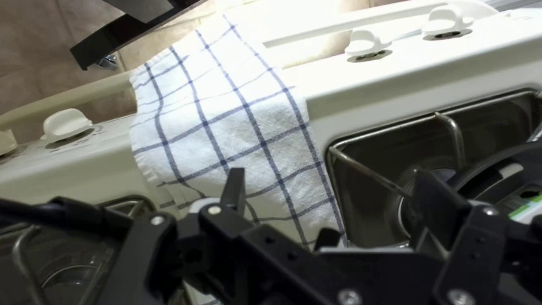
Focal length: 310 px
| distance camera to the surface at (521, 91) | 29.4 centimeters |
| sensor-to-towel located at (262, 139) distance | 27.5 centimeters |
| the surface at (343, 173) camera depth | 30.8 centimeters |
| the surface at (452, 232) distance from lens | 12.6 centimeters |
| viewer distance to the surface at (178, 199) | 29.1 centimeters |
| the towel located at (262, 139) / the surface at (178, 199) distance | 9.8 centimeters |
